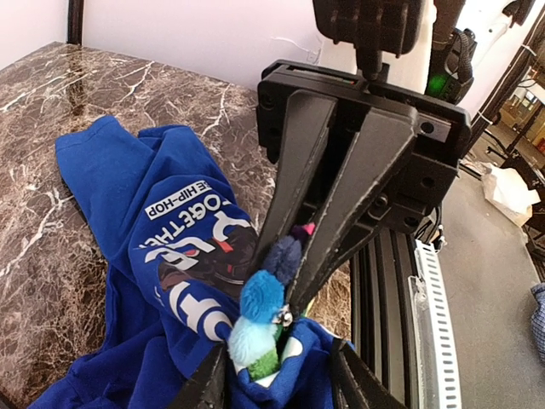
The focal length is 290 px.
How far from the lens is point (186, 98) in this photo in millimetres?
462

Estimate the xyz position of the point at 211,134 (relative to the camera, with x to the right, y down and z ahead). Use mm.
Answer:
(-82, -101, 415)

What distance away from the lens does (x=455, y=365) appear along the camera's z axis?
26.5 cm

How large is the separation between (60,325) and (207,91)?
1.444 ft

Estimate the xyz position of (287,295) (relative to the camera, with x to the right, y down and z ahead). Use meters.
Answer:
(0.006, 0.027, 0.085)

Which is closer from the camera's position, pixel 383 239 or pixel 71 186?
pixel 71 186

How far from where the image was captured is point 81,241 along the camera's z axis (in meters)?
0.243

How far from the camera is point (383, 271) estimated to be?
338mm

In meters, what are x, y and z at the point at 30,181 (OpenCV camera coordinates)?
(-0.275, -0.026, 0.260)

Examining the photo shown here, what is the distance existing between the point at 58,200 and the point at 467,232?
636mm

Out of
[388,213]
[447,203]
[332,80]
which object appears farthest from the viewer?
[447,203]

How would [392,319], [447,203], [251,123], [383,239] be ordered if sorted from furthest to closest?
[447,203] → [251,123] → [383,239] → [392,319]

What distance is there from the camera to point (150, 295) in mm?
149

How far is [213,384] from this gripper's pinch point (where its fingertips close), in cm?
2.8

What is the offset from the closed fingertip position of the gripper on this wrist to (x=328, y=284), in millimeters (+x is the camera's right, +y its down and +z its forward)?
(62, 33, 209)

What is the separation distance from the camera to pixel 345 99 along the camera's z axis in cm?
10.8

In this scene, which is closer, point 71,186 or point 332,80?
point 332,80

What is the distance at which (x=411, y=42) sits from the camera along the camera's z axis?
0.076m

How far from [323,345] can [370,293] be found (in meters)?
0.248

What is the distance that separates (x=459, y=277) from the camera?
1.216 feet

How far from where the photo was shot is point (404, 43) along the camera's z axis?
77mm

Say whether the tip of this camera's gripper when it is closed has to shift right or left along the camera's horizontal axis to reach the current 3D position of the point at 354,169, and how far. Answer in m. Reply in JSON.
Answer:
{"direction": "right", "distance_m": 0.027}

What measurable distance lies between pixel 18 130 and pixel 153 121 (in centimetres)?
20.9

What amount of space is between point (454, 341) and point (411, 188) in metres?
0.293

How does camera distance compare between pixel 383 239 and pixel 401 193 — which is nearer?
pixel 401 193

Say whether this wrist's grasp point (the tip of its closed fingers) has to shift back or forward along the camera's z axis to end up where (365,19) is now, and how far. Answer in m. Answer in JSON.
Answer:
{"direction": "back", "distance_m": 0.017}

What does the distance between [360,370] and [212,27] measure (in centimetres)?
62.8
